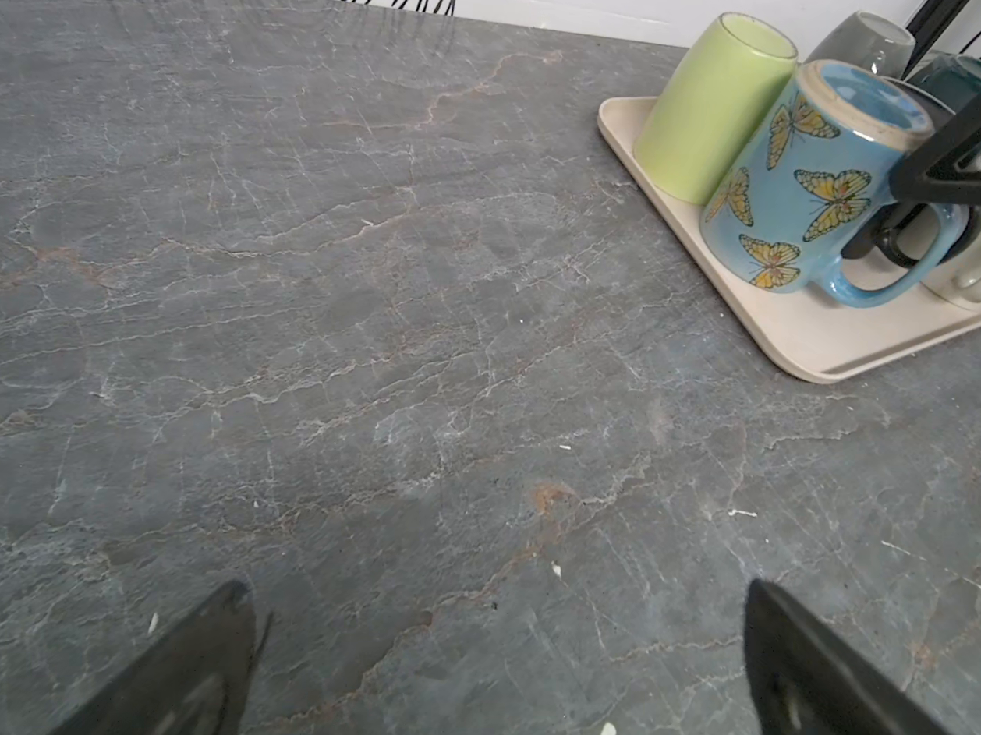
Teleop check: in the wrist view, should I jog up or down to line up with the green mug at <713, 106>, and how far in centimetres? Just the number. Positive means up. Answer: 4
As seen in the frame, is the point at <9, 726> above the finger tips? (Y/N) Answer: N
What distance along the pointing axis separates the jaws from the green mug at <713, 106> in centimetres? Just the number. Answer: 31
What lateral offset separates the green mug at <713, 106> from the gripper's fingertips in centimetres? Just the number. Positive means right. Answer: 14
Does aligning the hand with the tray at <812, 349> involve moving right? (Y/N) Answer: Y
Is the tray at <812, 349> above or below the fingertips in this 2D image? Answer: above
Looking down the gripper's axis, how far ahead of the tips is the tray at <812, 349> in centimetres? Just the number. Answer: 22
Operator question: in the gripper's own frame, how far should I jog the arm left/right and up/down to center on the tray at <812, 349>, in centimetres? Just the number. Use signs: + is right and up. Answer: (20, -9)
